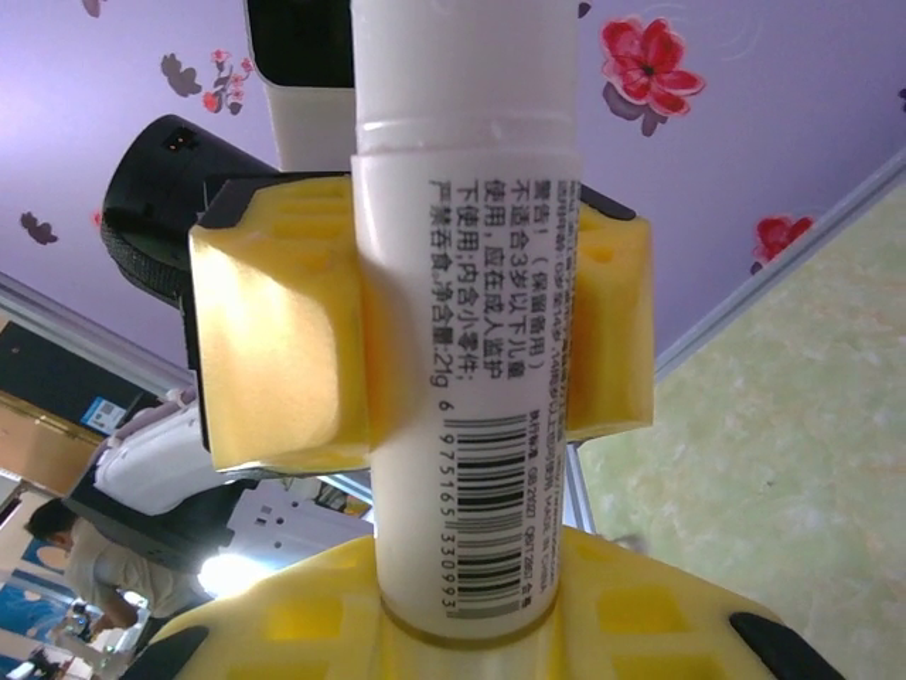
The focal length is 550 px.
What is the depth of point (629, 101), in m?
0.553
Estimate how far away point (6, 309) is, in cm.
68.3
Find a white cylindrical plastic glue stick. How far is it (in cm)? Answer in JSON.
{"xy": [467, 162], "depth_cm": 4.9}
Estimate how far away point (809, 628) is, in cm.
36.4
